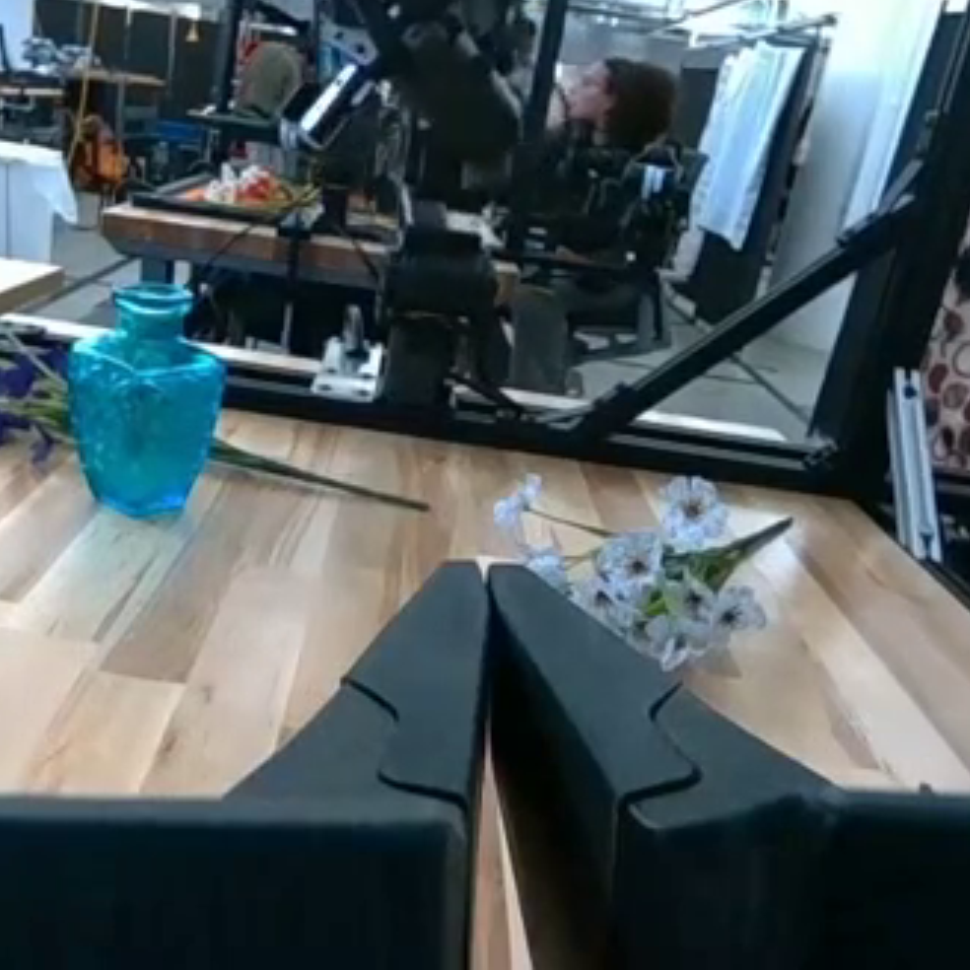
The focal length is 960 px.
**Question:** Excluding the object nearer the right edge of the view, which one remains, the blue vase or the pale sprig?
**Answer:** The blue vase.

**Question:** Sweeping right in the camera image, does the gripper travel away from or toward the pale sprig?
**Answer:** Toward.

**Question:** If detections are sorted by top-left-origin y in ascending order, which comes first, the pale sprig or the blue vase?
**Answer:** The blue vase.

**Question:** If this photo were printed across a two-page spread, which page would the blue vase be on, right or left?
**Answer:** Left.

